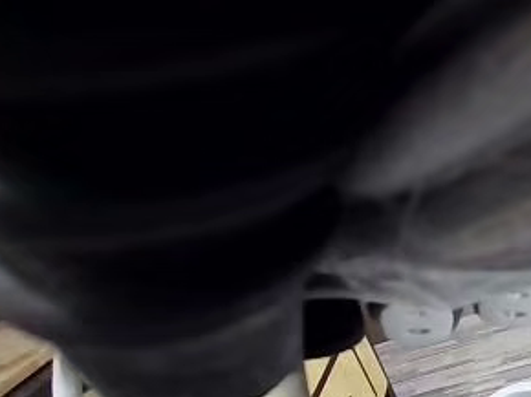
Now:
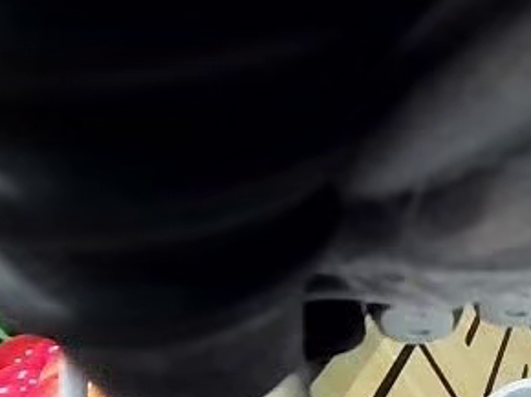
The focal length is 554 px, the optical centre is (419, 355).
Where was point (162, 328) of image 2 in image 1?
on the gripper
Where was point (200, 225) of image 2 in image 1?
on the gripper
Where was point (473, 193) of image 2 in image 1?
on the gripper
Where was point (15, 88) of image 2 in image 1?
on the gripper
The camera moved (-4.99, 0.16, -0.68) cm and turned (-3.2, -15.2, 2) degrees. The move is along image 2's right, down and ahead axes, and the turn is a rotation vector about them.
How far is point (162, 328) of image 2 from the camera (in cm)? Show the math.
Match in image 1: it moves with the camera, so can't triangulate
Depth ~ 6.2 cm
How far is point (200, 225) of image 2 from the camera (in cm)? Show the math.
Match in image 1: it moves with the camera, so can't triangulate
Depth ~ 5.6 cm
